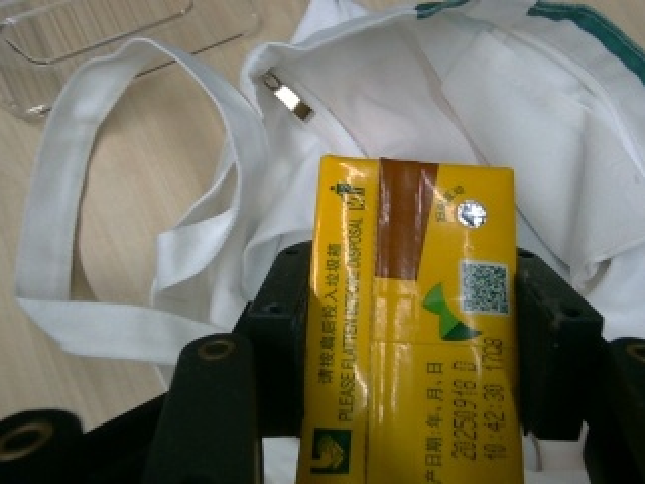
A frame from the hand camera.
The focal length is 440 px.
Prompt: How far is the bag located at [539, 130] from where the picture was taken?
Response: In this image, the depth of the bag located at [539, 130] is roughly 22.3 centimetres.

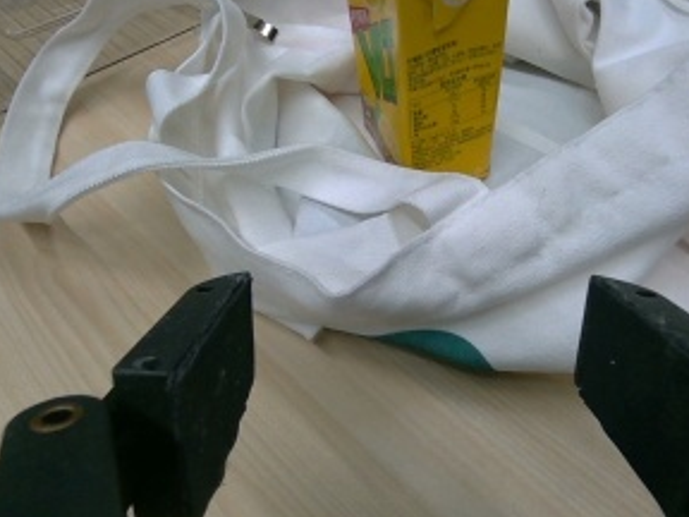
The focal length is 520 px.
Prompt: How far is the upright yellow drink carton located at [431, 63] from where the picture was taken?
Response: In this image, the depth of the upright yellow drink carton located at [431, 63] is roughly 18.4 centimetres.

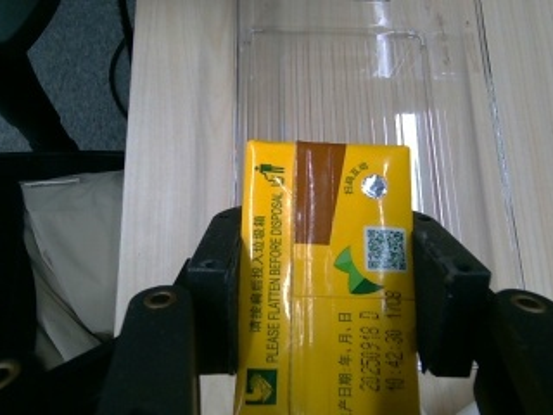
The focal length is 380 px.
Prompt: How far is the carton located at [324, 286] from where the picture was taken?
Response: In this image, the depth of the carton located at [324, 286] is roughly 7.7 centimetres.

